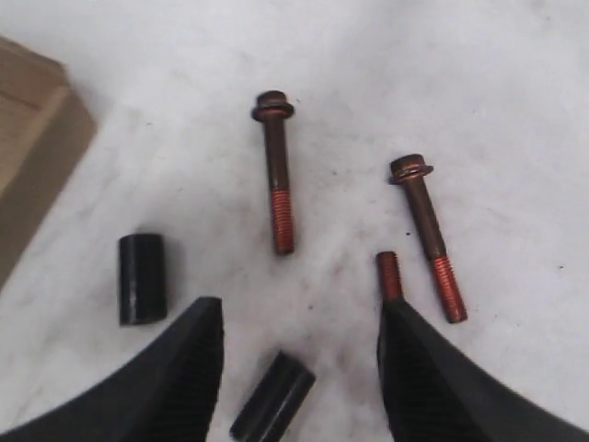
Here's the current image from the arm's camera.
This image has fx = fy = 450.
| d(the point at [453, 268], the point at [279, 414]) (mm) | 105 |
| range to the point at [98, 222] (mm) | 219 |
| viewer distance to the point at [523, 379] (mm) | 204 |
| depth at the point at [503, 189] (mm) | 235 |
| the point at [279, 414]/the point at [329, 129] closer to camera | point at [279, 414] |
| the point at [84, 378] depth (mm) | 195 |
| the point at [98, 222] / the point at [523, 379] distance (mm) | 207 |
